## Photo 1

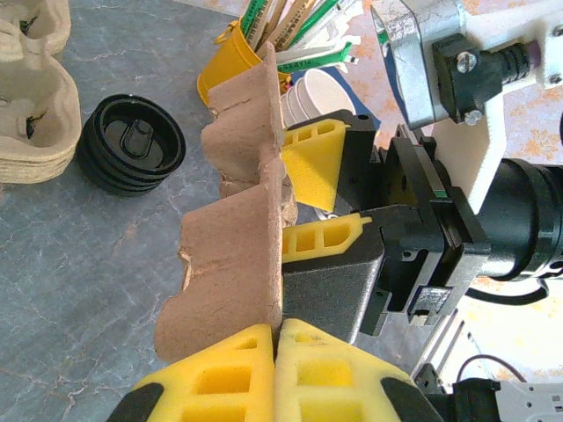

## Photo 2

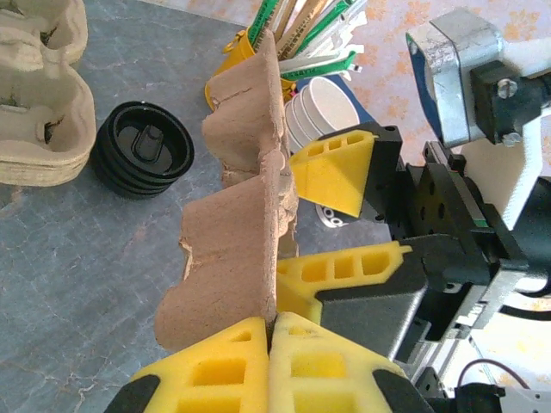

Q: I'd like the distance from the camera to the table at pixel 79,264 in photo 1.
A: 31.4 cm
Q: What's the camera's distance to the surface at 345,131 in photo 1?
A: 18.2 cm
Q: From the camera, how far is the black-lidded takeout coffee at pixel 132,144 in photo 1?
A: 33.8 cm
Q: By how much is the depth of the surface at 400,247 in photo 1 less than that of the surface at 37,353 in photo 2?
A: 14.7 cm
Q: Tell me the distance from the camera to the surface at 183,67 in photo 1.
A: 50.3 cm
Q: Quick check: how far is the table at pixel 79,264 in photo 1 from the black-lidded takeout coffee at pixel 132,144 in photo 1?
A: 12.3 cm
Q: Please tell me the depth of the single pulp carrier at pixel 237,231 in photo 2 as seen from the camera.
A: 12.3 cm
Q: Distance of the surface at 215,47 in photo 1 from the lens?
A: 57.4 cm
